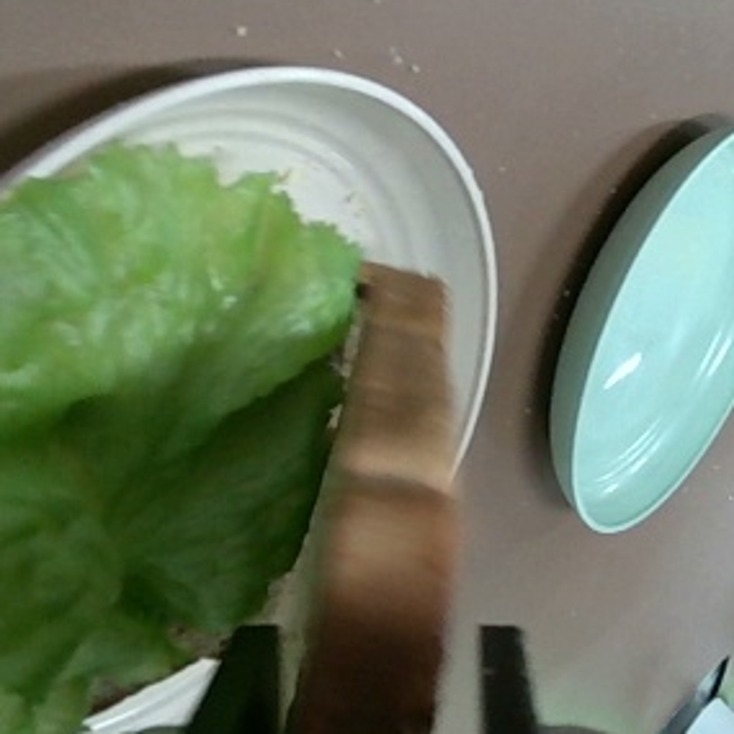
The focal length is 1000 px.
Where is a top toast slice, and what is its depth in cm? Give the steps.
Position in the image: (385, 575)
Endpoints: (309, 586), (449, 608)
Apparent size = √((449 − 309)² + (608 − 586)²) = 142 px
Physical size ≈ 1.8 cm
Depth = focal length × physical size / apparent size = 1000 × 1.8 / 142 = 12.7 cm
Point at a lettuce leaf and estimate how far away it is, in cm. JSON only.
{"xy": [109, 408], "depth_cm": 18.9}
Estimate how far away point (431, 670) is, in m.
0.121
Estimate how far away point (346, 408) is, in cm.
16.4
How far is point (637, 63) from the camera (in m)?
0.379
